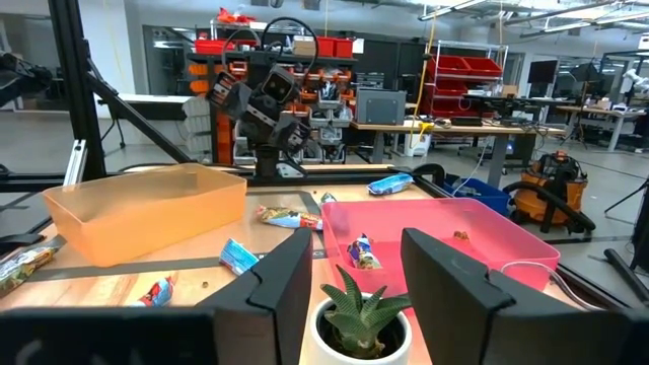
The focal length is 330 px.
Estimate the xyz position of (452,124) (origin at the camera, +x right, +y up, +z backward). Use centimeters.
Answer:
(102.8, 48.6, -264.7)

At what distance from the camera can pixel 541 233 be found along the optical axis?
257.9 centimetres

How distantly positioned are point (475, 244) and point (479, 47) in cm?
519.0

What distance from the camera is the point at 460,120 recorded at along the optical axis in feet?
9.202

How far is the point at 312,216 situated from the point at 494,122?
2.914m

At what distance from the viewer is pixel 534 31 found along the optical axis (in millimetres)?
5015

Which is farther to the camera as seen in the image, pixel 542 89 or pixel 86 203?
pixel 542 89

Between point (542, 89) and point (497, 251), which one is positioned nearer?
point (497, 251)

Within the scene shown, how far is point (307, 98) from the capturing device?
2339 millimetres

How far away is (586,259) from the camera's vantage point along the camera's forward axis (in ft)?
7.266

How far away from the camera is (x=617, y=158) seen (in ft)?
16.497

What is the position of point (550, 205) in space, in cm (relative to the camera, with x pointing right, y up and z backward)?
(173.8, -16.3, -251.7)

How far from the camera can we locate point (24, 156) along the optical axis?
123.59 inches

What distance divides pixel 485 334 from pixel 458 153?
16.626 feet

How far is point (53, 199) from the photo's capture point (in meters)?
0.484

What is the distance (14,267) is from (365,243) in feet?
1.391

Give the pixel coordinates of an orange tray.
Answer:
(147, 207)
